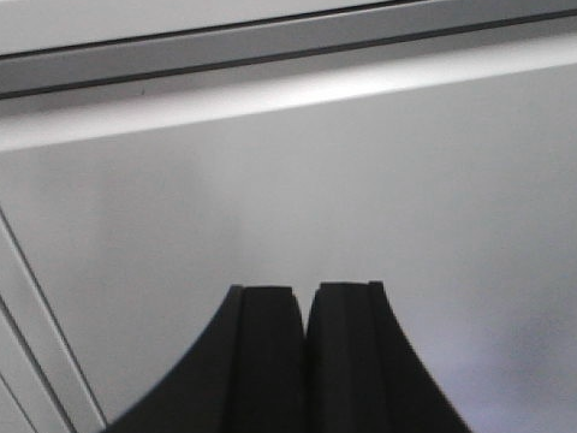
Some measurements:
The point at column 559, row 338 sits 457 millimeters from the camera.
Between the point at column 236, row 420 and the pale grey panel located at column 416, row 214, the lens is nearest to the point at column 236, row 420.
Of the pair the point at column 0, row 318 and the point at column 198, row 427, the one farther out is the point at column 0, row 318.
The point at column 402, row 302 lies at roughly 402 millimeters from the camera.
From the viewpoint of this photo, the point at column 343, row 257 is 366 millimeters away.
